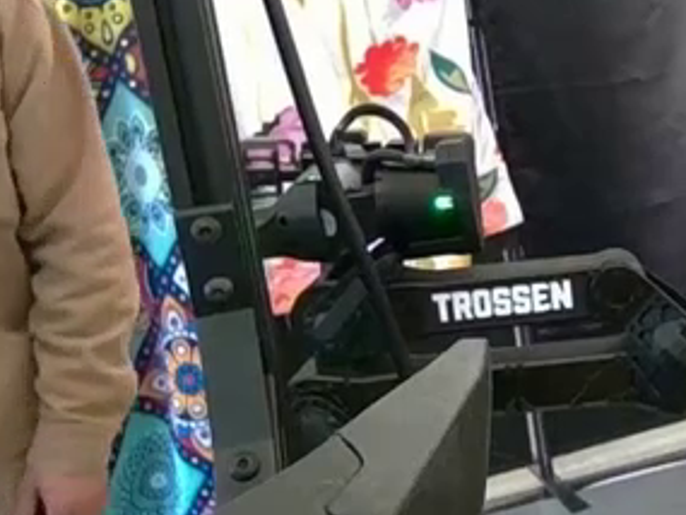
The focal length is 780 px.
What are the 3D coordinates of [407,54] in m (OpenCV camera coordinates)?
(0.166, -0.511, 1.956)

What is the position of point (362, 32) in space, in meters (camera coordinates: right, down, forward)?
(0.051, -0.547, 1.913)

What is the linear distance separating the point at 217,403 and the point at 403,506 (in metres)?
0.218

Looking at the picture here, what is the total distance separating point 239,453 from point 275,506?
21.4cm

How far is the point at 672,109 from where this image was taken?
2.086 meters

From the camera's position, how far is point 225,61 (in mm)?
286

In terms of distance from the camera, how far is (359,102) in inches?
76.74

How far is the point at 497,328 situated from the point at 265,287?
25.8 centimetres

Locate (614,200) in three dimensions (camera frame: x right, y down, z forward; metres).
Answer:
(0.775, -0.161, 2.132)

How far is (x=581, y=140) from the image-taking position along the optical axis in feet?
6.839

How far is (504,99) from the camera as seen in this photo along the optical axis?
6.691 ft

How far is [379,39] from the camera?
192.9 cm

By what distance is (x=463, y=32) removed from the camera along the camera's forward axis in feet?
6.528

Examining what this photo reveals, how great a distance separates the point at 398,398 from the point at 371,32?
192.2 cm

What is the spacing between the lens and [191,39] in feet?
0.919

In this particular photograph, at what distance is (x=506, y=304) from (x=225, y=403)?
273 mm

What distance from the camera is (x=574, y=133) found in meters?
2.078

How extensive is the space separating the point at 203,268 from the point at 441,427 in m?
0.214
